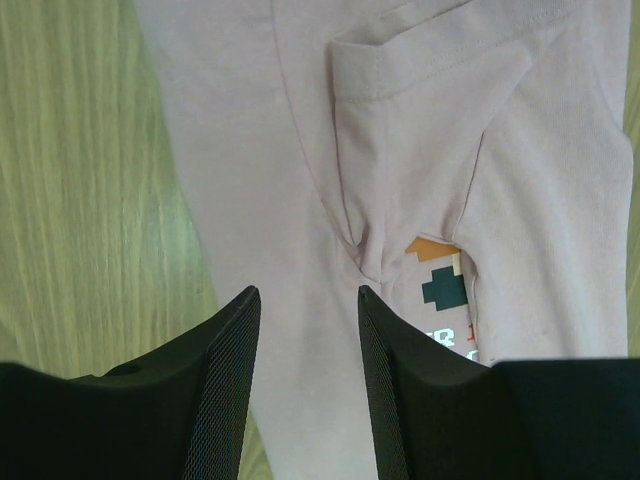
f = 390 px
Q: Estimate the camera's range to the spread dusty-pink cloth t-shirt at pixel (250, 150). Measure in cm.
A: 21.0
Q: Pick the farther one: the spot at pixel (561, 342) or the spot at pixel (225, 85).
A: spot at pixel (561, 342)
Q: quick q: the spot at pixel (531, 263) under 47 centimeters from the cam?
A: Yes.
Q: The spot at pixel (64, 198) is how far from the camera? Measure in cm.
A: 21.6
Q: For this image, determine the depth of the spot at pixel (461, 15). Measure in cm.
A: 18.9
